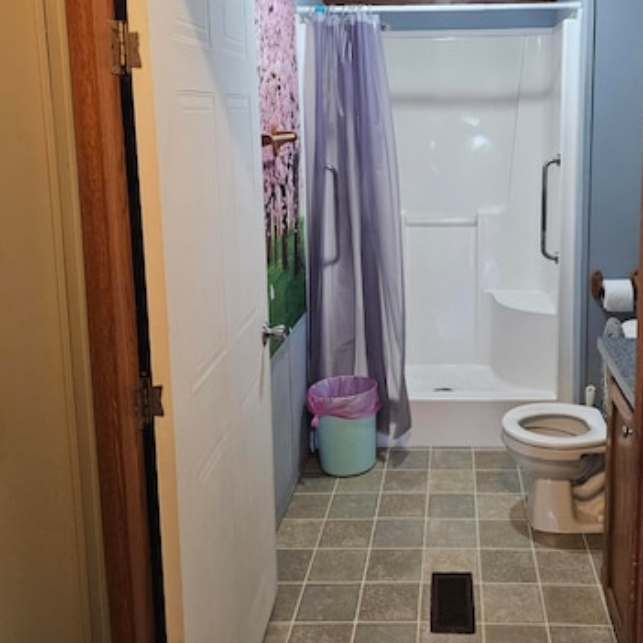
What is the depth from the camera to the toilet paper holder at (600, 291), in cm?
295.3
